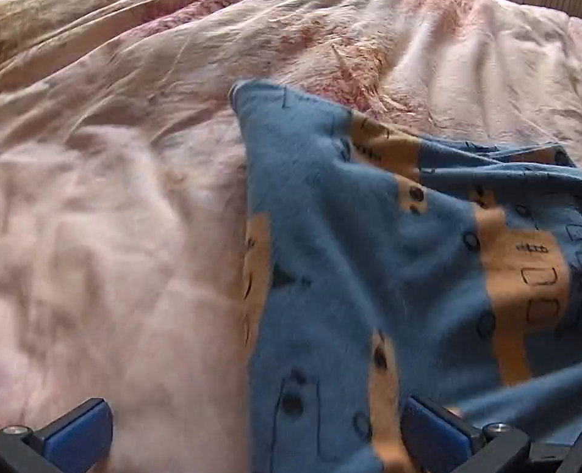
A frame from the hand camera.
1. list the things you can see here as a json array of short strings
["blue and orange patterned cloth", "pink bedding", "two gripper fingers with blue pads"]
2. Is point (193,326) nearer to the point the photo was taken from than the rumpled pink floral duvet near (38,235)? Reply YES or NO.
YES.
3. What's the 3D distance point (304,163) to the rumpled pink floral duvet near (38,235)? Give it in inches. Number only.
5.3
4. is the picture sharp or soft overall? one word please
soft
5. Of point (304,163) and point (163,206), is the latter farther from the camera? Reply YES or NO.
YES.
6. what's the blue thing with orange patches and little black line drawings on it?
a folded piece of fabric
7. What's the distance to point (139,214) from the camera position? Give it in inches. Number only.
8.6
